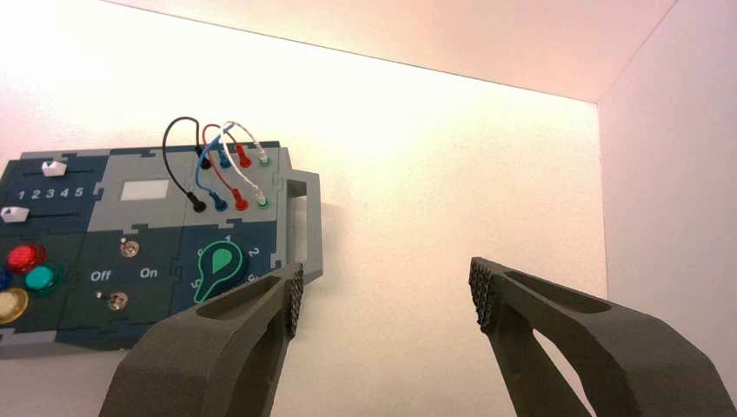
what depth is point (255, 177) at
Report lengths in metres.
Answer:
~0.431 metres
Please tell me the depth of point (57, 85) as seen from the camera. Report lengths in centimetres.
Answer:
~55.8 centimetres
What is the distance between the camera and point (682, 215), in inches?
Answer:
~16.4 inches
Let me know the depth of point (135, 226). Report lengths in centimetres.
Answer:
~39.4 centimetres
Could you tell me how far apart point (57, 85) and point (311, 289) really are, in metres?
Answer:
~0.504 metres
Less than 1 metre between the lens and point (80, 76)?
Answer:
yes
